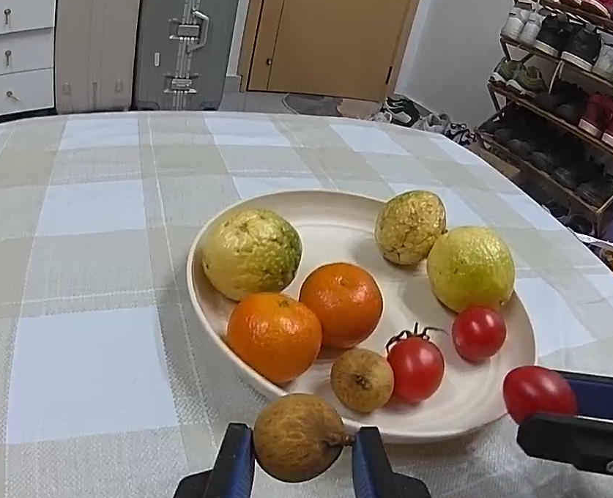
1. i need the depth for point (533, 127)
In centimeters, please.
Point (533, 127) sits about 160.1 centimeters away.
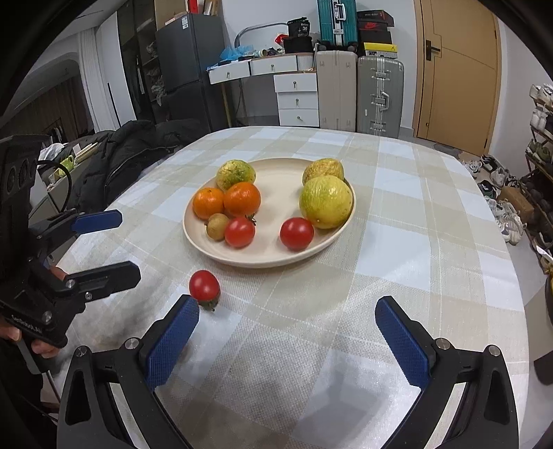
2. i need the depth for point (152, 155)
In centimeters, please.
Point (152, 155) sits about 70.7 centimeters away.
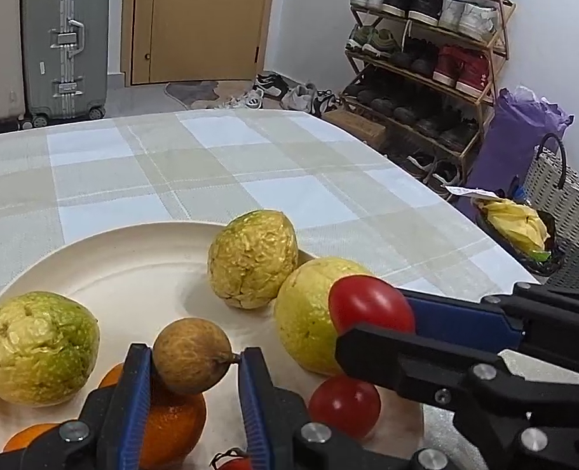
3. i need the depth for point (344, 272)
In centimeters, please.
Point (344, 272) sits about 16.8 centimeters away.
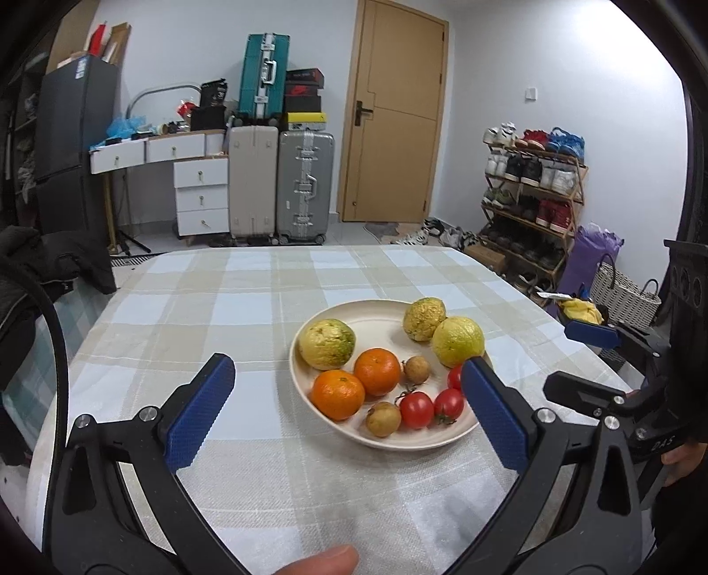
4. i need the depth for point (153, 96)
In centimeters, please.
Point (153, 96) sits about 125.6 centimeters away.
